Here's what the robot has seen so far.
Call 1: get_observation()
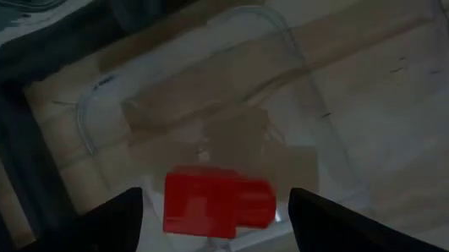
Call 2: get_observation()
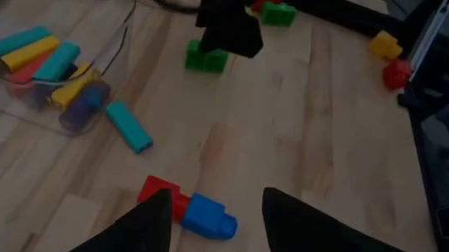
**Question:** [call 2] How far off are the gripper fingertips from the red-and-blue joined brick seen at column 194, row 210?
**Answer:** 184 millimetres.

